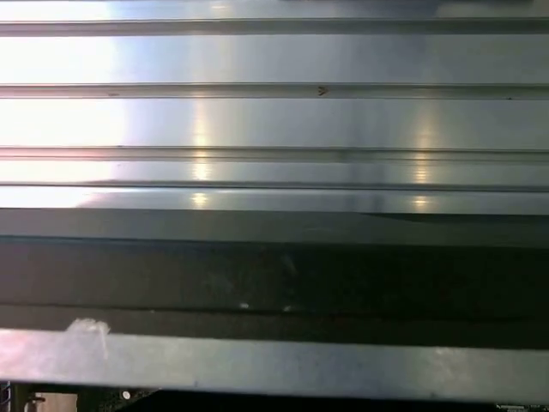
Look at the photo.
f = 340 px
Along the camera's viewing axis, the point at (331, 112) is 8.6 in out.
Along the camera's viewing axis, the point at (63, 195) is 9.1 in out.
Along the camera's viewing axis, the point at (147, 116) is 8.7 in out.
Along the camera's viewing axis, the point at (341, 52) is 8.3 in out.
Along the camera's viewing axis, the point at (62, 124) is 8.8 in out.
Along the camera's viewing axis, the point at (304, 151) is 8.7 in out.
